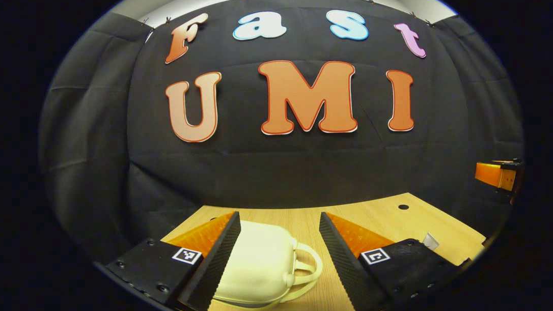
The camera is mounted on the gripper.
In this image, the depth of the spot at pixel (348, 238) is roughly 101mm.
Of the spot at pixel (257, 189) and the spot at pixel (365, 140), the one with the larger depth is the spot at pixel (257, 189).
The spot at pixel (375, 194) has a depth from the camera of 634mm.
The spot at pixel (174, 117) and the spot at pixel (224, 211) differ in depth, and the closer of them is the spot at pixel (174, 117).
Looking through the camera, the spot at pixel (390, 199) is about 693mm away.
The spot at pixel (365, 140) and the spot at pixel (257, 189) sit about 498mm from each other.
